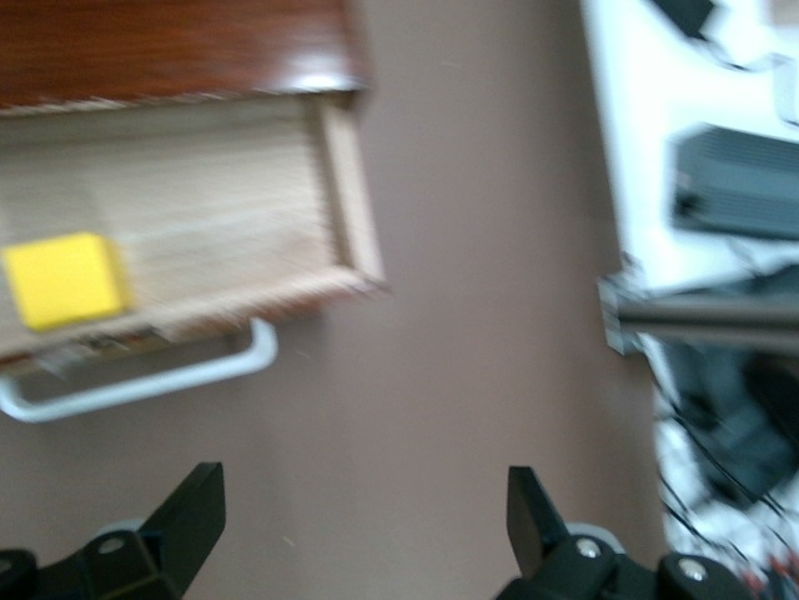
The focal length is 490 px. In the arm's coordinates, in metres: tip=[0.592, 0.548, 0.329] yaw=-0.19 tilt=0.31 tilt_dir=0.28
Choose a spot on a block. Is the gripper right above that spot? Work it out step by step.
Block: pixel (65, 279)
Spot straight below the gripper: (296, 371)
Gap right in the picture ≈ -0.147 m
Gap up in the picture ≈ 0.079 m
Picture right, in the arm's axes = (cos(yaw), sin(yaw)) = (cos(-0.19), sin(-0.19)) = (0.982, -0.189)
Picture up, in the arm's axes = (-sin(yaw), cos(yaw)) = (0.189, 0.982)
Move = gap right × picture right + gap up × picture up = -0.147 × (0.982, -0.189) + 0.079 × (0.189, 0.982) = (-0.129, 0.105) m
New position = tip + move = (0.592, 0.548) + (-0.129, 0.105) = (0.463, 0.653) m
Length of the move = √((-0.129)² + 0.105²) = 0.166 m
Lined up (within 0.02 m)? 0.166 ≥ 0.02, so no
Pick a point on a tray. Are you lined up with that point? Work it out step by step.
Tray: pixel (212, 200)
Spot straight below the gripper: (296, 371)
Gap right in the picture ≈ -0.067 m
Gap up in the picture ≈ 0.139 m
Picture right, in the arm's axes = (cos(yaw), sin(yaw)) = (cos(-0.19), sin(-0.19)) = (0.982, -0.189)
Picture up, in the arm's axes = (-sin(yaw), cos(yaw)) = (0.189, 0.982)
Move = gap right × picture right + gap up × picture up = -0.067 × (0.982, -0.189) + 0.139 × (0.189, 0.982) = (-0.040, 0.149) m
New position = tip + move = (0.592, 0.548) + (-0.040, 0.149) = (0.552, 0.697) m
Length of the move = √((-0.040)² + 0.149²) = 0.154 m
Lined up (within 0.02 m)? 0.154 ≥ 0.02, so no
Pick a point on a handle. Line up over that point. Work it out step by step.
Handle: pixel (139, 386)
Spot straight below the gripper: (296, 371)
Gap right in the picture ≈ -0.122 m
Gap up in the picture ≈ 0.005 m, ignoring height (the point only appears below the landing spot because of the viewpoint)
Picture right, in the arm's axes = (cos(yaw), sin(yaw)) = (cos(-0.19), sin(-0.19)) = (0.982, -0.189)
Picture up, in the arm's axes = (-sin(yaw), cos(yaw)) = (0.189, 0.982)
Move = gap right × picture right + gap up × picture up = -0.122 × (0.982, -0.189) + 0.005 × (0.189, 0.982) = (-0.119, 0.028) m
New position = tip + move = (0.592, 0.548) + (-0.119, 0.028) = (0.473, 0.576) m
Length of the move = √((-0.119)² + 0.028²) = 0.122 m
Lined up before moving (within 0.02 m)? 0.122 ≥ 0.02, so no
